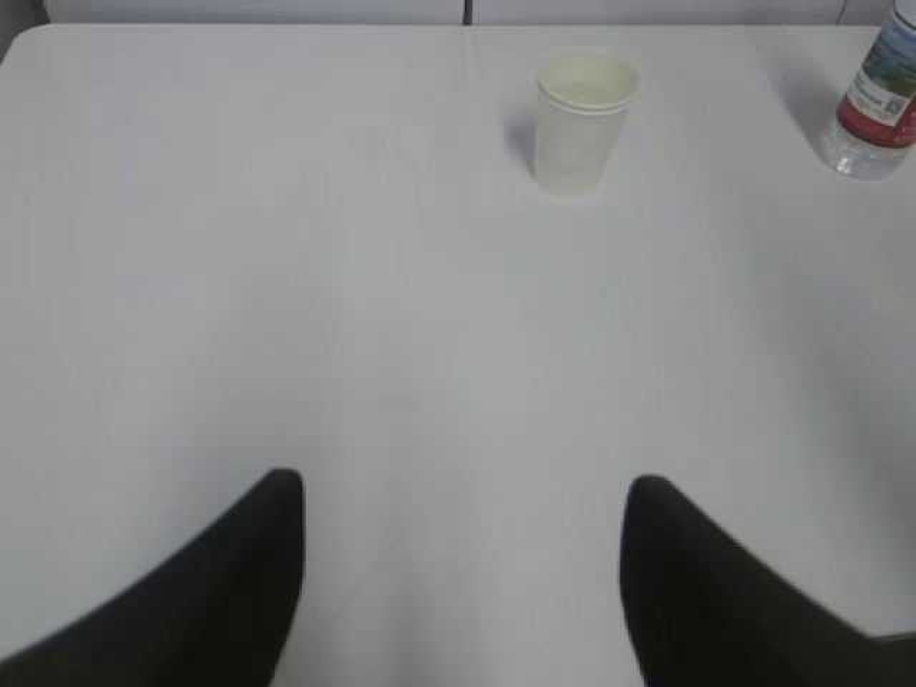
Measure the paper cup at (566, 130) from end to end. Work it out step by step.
Real size ≈ 10.2 cm
Edges: (543, 186), (602, 49)
Size in the image = √((602 - 543)² + (186 - 49)²) = 149 px
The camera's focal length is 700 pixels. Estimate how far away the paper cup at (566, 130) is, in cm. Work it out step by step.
Depth = focal length · real size / size in the image = 700 · 10.2 / 149 = 47.9 cm
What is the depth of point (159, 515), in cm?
35.2
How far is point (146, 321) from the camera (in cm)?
43.0
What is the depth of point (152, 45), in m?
0.626
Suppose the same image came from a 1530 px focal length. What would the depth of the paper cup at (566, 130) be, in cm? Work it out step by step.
Depth = focal length · real size / size in the image = 1530 · 10.2 / 149 = 104.7 cm
